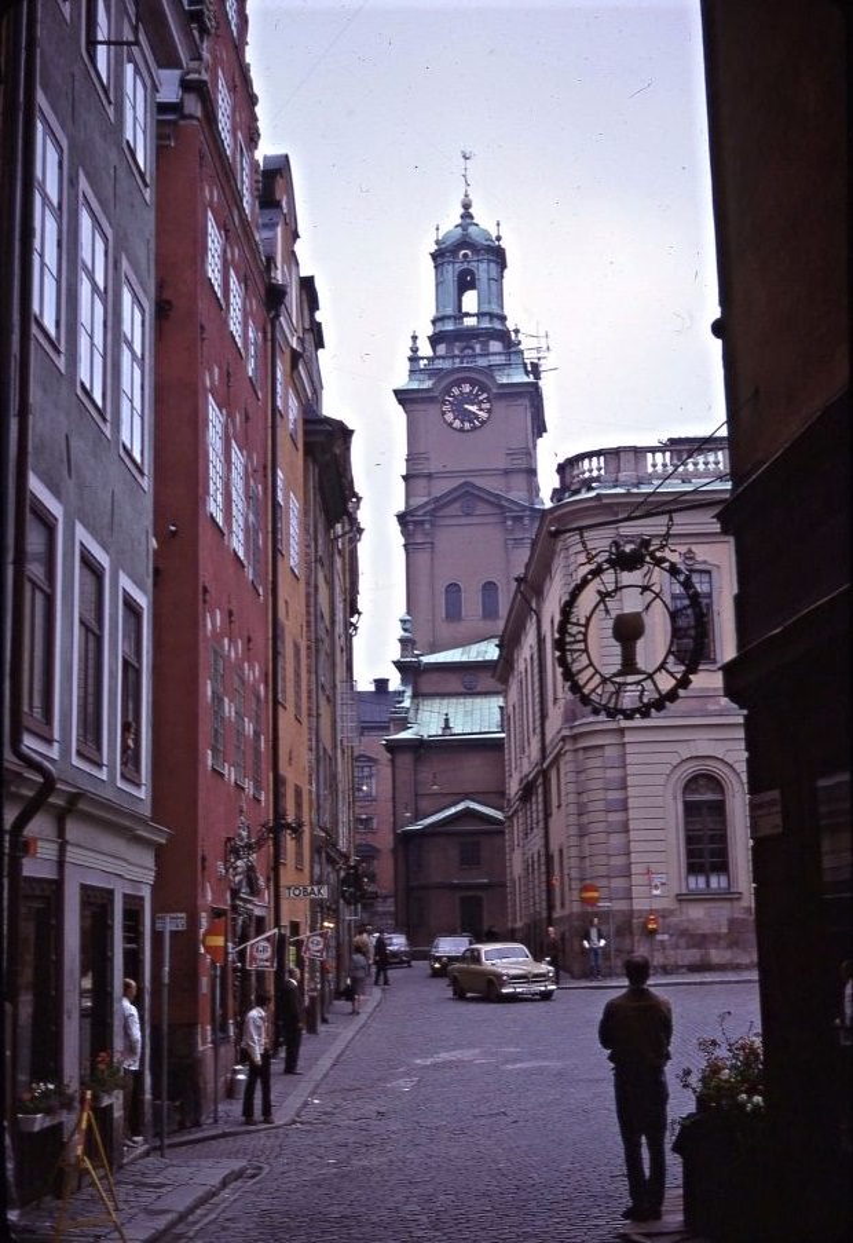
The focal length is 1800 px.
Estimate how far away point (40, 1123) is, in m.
13.703
